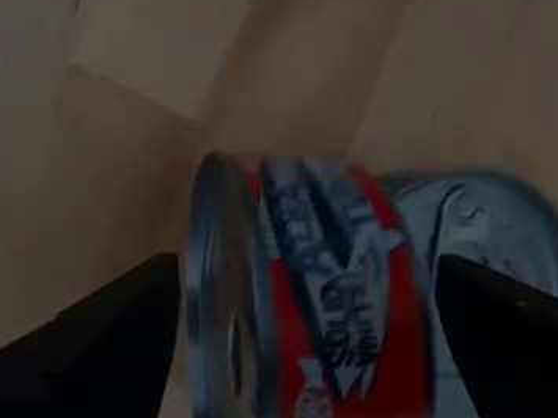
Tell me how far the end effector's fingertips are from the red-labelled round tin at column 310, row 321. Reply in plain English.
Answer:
Roughly 2.3 centimetres.
